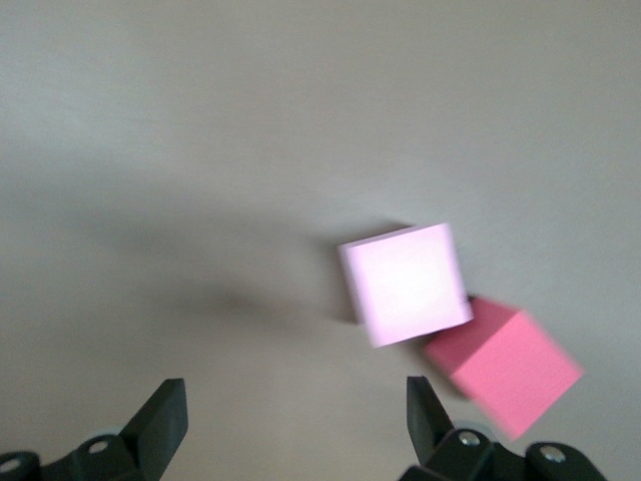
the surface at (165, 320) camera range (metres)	0.280
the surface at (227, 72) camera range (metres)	0.278
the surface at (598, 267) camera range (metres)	0.298
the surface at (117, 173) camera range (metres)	0.276
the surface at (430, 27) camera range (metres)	0.286
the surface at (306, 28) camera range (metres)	0.281
